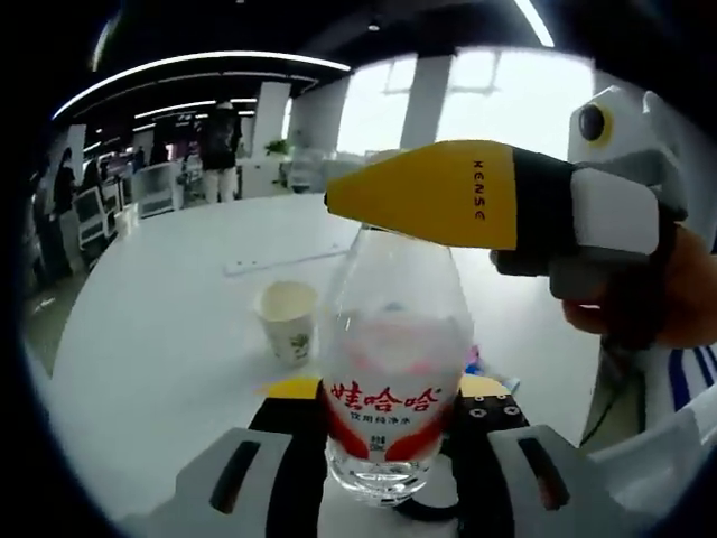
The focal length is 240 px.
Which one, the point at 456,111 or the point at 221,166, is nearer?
the point at 221,166

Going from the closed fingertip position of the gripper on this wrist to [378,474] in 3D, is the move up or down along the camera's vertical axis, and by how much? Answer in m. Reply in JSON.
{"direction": "down", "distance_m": 0.036}

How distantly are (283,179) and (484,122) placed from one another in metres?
2.581

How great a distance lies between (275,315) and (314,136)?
18.112 ft

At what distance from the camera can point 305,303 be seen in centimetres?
25.5

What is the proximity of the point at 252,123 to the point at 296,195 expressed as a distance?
5.084 meters

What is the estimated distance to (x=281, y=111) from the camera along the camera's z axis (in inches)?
162.81

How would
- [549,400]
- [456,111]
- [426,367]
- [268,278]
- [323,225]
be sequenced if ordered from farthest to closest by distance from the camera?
[456,111], [323,225], [268,278], [549,400], [426,367]

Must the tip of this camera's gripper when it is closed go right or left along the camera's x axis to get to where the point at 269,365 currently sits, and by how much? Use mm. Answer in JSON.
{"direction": "left", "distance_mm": 129}

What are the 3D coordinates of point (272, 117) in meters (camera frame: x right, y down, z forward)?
(-2.469, -3.610, 4.072)

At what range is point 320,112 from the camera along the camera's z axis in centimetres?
414.7

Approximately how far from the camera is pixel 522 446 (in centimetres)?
4.7

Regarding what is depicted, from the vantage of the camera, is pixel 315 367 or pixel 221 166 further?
pixel 221 166

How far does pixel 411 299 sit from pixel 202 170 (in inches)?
107.57

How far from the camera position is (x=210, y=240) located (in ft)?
1.584

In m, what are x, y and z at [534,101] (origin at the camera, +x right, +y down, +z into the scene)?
(1.518, -1.740, 1.501)

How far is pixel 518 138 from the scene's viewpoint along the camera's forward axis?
5.945ft

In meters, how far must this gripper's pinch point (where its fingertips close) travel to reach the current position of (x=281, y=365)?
0.177

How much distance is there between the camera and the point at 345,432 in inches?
3.02

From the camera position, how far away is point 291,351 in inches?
9.22

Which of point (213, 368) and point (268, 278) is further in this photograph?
point (268, 278)

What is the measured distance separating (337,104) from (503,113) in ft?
11.033

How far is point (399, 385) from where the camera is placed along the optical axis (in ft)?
0.223

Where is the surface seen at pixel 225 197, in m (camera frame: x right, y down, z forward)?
(-1.712, -0.866, 2.095)

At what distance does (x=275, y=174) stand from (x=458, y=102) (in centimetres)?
245.6

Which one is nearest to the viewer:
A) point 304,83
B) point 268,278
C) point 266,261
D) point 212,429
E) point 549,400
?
point 212,429

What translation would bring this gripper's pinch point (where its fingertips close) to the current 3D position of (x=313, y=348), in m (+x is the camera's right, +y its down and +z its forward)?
(-0.084, 0.039, 0.157)
